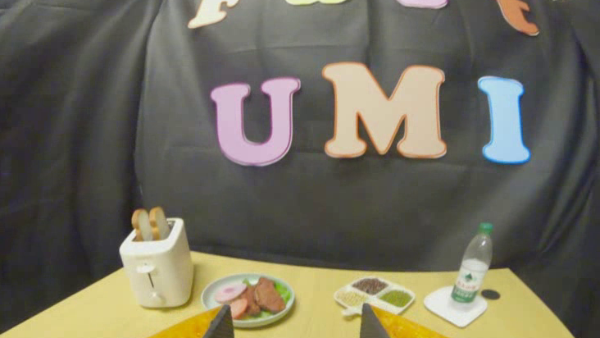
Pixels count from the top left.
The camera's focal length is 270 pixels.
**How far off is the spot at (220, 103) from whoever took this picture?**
I'd say 23.6 inches.

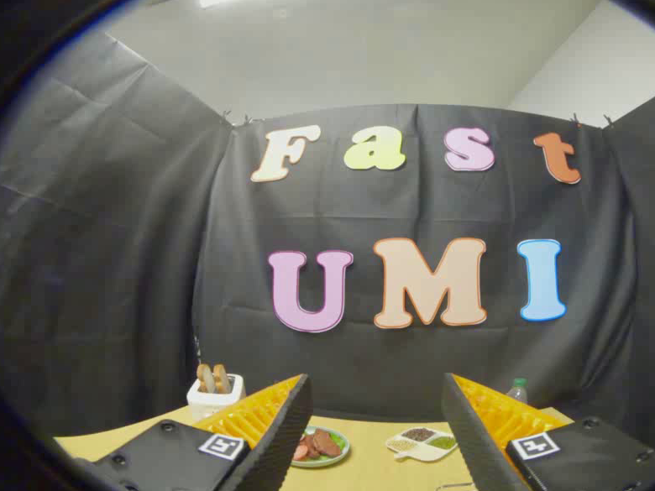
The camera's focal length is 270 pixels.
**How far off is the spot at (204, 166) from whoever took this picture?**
I'd say 31.2 inches.

